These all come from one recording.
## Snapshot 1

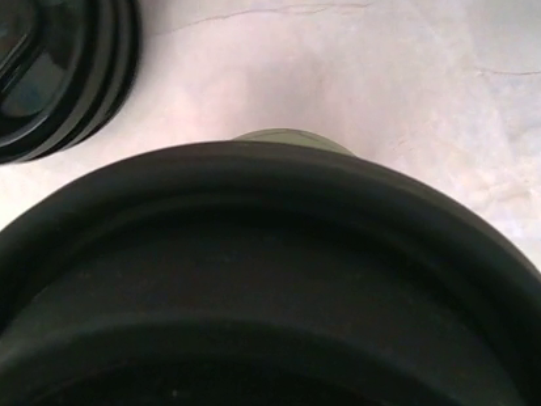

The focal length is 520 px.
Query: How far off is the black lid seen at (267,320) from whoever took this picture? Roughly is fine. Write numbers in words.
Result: Forty-five millimetres.
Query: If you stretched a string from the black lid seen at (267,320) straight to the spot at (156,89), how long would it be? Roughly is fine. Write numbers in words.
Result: One hundred sixty-seven millimetres.
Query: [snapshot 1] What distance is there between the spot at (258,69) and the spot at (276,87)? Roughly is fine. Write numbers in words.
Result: Ten millimetres.
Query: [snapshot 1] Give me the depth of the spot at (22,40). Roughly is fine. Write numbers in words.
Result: One hundred sixty-two millimetres.
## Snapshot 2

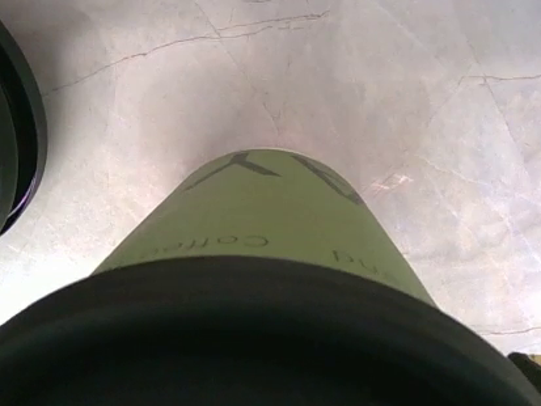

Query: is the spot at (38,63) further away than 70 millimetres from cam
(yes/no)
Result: Yes.
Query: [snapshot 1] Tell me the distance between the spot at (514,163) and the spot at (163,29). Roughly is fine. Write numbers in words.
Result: One hundred forty-two millimetres.
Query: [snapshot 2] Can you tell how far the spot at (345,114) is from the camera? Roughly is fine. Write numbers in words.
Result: One hundred fifty-three millimetres.
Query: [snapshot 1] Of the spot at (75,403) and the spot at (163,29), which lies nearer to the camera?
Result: The spot at (75,403).
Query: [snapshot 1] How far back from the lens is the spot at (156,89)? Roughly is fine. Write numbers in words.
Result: One hundred ninety-six millimetres.
